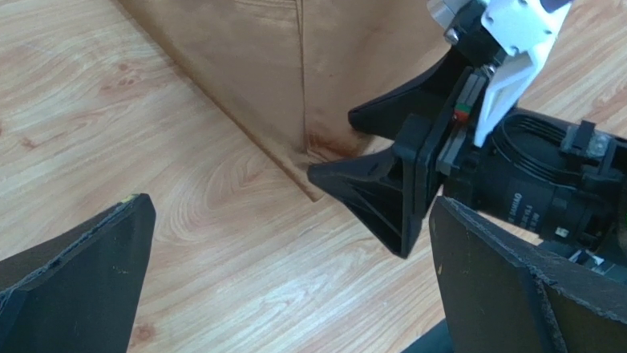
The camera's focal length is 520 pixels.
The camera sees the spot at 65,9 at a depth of 13.2 inches.
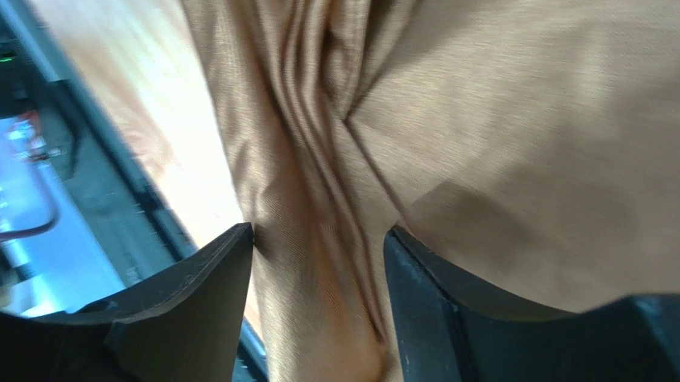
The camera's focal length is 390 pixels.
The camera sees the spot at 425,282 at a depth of 3.6 inches.
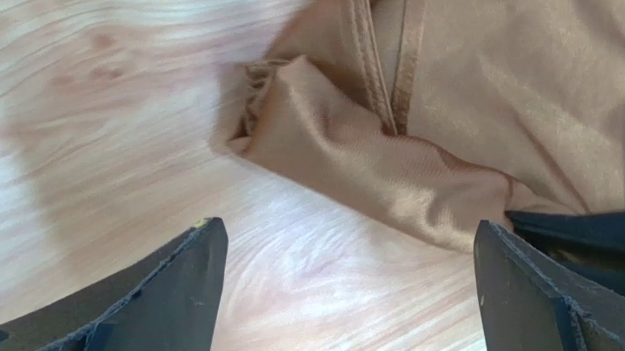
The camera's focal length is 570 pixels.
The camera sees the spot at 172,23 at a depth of 7.9 inches.
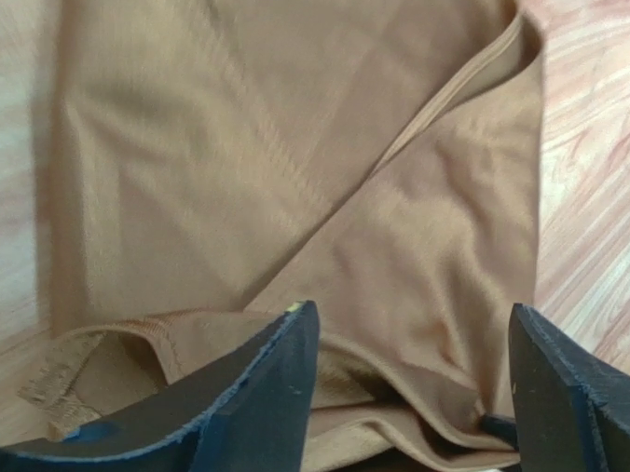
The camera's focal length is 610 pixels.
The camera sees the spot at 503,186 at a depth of 11.8 inches.
